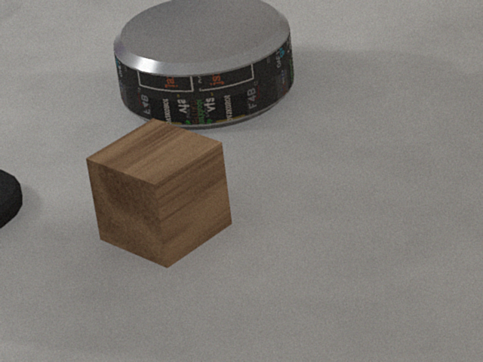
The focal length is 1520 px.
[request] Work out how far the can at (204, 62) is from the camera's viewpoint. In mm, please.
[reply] Roughly 692 millimeters
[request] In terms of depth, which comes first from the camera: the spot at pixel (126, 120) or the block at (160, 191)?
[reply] The block at (160, 191)
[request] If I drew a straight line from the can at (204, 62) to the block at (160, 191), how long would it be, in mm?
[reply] Roughly 114 millimeters
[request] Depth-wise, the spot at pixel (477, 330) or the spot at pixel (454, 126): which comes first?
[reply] The spot at pixel (477, 330)
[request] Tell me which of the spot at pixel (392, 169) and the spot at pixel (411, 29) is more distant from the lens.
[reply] The spot at pixel (411, 29)
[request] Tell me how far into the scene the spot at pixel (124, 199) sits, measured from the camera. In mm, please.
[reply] Roughly 610 millimeters
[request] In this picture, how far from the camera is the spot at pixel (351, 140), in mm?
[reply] Roughly 687 millimeters
